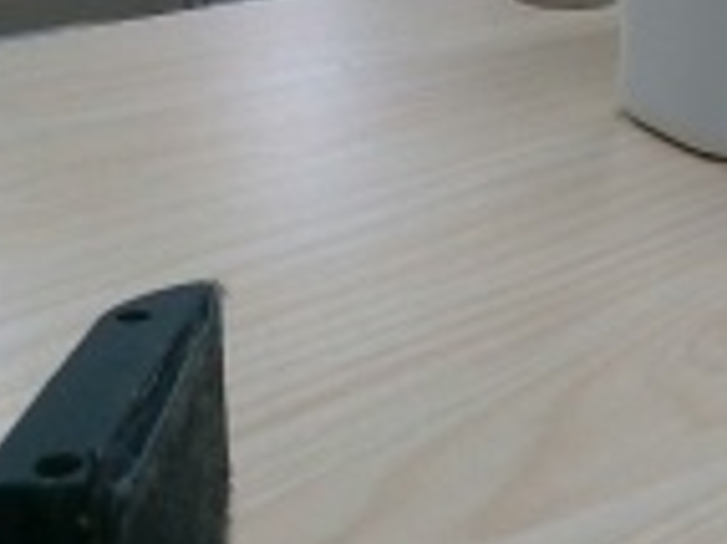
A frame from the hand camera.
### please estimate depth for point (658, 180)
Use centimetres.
Roughly 33 centimetres.

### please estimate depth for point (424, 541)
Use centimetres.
Roughly 19 centimetres.

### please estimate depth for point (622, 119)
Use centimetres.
Roughly 38 centimetres.

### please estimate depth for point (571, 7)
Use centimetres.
Roughly 51 centimetres.

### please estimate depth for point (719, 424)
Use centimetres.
Roughly 22 centimetres.

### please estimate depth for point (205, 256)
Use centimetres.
Roughly 29 centimetres.

